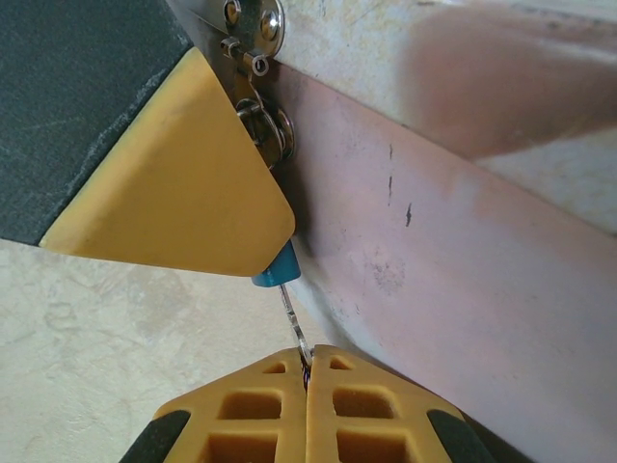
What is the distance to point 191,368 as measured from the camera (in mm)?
215

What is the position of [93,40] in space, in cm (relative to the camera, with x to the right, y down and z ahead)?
(-3.0, -2.7, 5.4)

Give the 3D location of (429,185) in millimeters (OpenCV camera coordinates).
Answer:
(17, -6, 51)

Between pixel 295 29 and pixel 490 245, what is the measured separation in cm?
4.8

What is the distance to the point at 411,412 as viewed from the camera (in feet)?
0.209

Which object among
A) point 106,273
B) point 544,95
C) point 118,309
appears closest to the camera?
point 544,95

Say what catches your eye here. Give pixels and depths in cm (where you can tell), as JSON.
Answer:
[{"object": "tin", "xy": [434, 270]}, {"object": "blue padlock", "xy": [277, 267], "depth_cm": 8.4}, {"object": "thin key", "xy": [293, 326]}]

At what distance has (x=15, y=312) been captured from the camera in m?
0.311

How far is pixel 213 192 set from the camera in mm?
66

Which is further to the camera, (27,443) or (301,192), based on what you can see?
(27,443)

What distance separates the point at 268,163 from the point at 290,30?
1.18 inches

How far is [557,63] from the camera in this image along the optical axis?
0.034 meters

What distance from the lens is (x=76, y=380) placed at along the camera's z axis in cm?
24.4

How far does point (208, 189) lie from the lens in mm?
65

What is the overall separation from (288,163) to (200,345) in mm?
168

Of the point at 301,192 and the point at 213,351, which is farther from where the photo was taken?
the point at 213,351

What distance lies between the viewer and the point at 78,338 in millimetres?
264

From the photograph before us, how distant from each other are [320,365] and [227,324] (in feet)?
0.498
